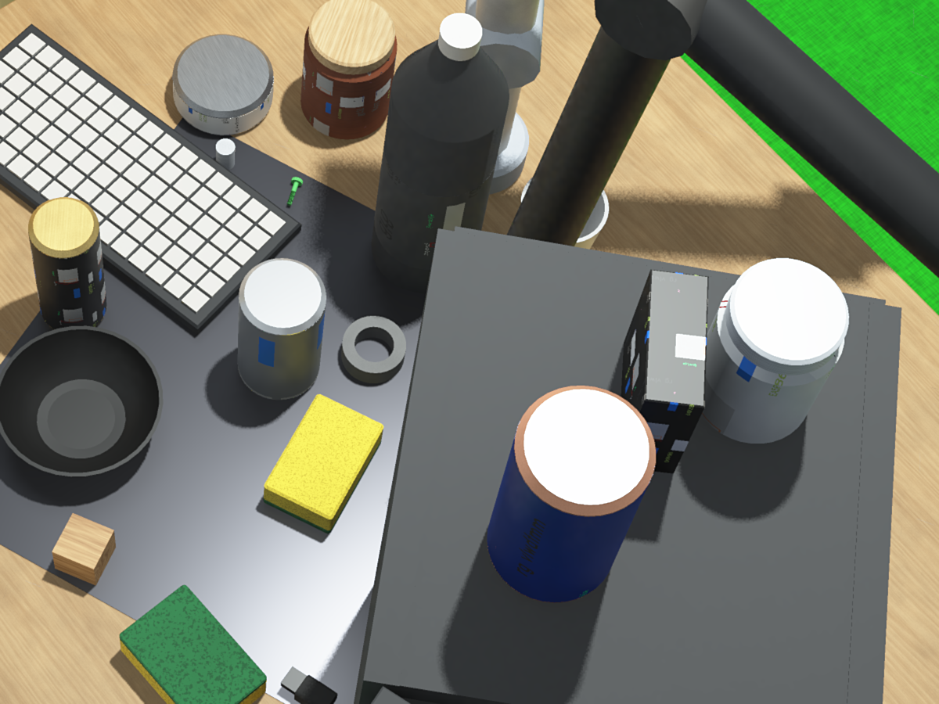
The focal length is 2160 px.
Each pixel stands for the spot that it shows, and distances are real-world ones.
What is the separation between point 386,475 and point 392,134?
276 millimetres

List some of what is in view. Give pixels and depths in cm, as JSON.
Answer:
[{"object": "box", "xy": [668, 360], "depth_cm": 106.3}]

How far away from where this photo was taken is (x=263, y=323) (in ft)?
5.317

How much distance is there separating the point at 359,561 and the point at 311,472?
0.079m

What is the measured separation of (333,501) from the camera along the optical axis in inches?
65.29

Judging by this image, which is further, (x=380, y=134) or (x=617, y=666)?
(x=380, y=134)

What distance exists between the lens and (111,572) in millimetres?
1648

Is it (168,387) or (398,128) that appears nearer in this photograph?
(398,128)

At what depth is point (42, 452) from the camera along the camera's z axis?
1675mm

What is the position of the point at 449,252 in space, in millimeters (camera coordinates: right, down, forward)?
(-11, -54, 1172)

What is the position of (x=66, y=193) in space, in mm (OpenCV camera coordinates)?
(-331, -130, 1773)

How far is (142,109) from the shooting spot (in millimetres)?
1821

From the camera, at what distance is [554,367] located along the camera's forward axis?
1147 millimetres

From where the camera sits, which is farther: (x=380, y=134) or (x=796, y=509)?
(x=380, y=134)

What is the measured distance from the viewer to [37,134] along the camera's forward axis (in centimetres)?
179.6

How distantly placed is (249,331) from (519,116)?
34.3 centimetres

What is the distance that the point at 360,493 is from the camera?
169.8 cm

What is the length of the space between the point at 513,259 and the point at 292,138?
701 mm
